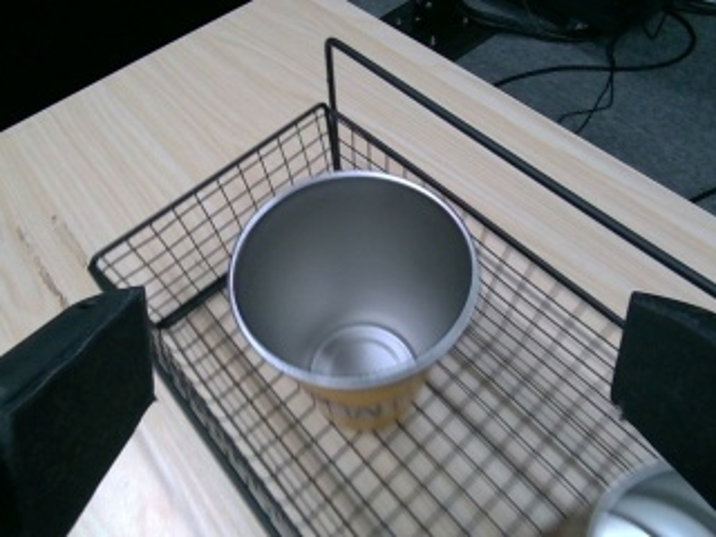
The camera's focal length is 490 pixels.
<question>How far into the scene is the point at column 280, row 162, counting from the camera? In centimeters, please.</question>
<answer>34.8 centimeters.</answer>
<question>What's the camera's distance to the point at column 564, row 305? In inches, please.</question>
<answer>11.1 inches.</answer>
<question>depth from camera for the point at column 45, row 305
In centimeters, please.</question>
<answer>29.5 centimeters.</answer>
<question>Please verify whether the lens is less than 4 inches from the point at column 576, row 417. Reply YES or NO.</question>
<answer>NO.</answer>
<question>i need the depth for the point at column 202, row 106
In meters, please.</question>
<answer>0.383 meters.</answer>
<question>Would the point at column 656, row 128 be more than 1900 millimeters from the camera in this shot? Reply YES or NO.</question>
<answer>NO.</answer>
